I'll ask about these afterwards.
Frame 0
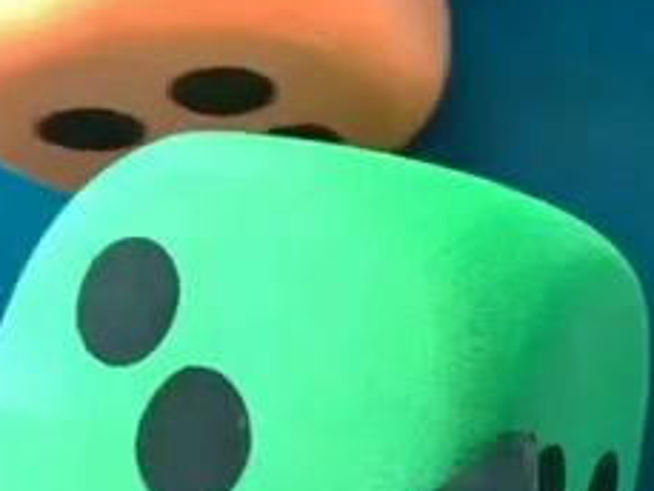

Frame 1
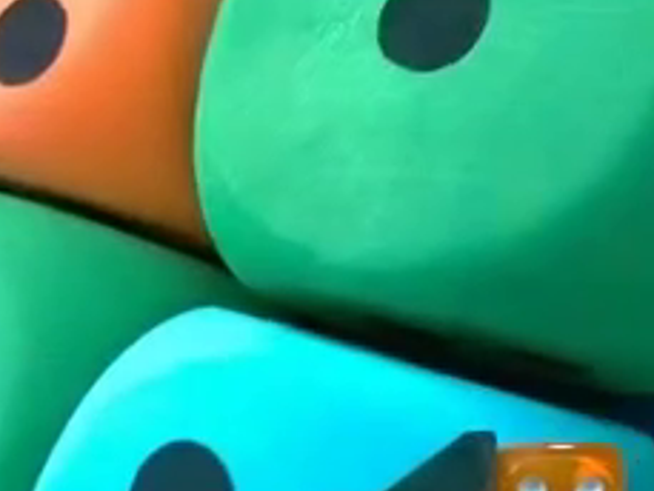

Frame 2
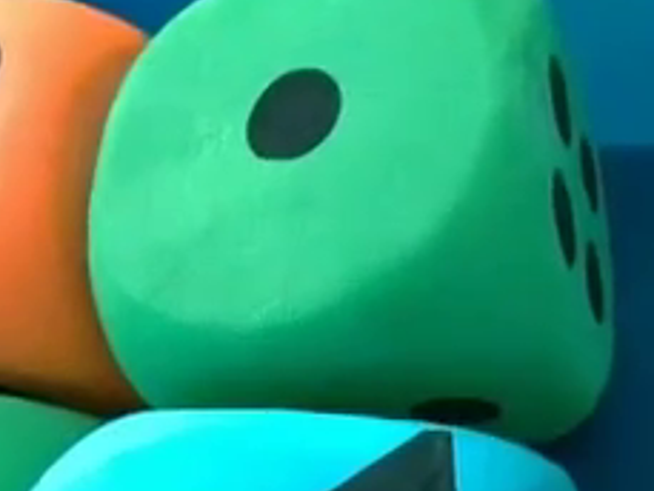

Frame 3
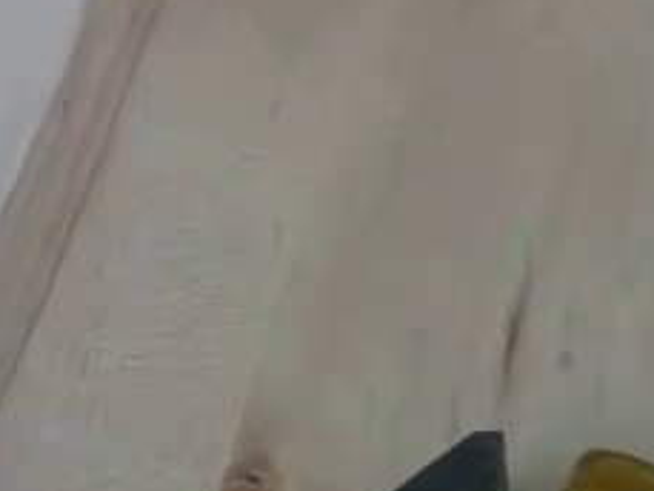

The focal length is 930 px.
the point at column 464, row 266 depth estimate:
12 centimetres
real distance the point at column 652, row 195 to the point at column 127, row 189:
7 centimetres
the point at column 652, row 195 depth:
12 centimetres
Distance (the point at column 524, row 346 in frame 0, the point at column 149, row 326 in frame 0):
5 centimetres
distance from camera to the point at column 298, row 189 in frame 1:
13 centimetres
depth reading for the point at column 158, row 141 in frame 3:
14 centimetres
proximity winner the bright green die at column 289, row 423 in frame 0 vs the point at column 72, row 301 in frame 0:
the bright green die at column 289, row 423 in frame 0
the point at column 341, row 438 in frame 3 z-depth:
12 centimetres
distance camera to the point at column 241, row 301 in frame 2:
15 centimetres
